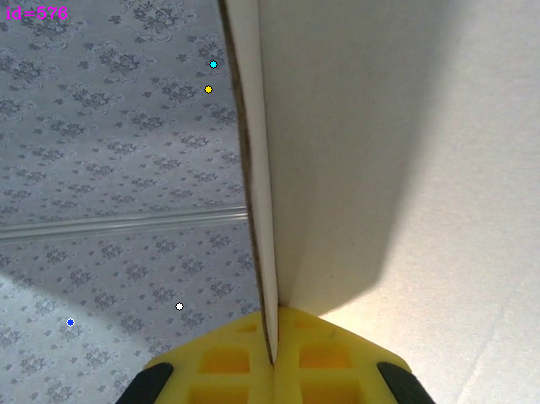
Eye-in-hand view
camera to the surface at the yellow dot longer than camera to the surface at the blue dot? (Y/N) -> N
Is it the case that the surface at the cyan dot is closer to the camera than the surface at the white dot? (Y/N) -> Y
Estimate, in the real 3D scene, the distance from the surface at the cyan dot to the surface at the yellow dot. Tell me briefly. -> Around 4.7 centimeters, point to point.
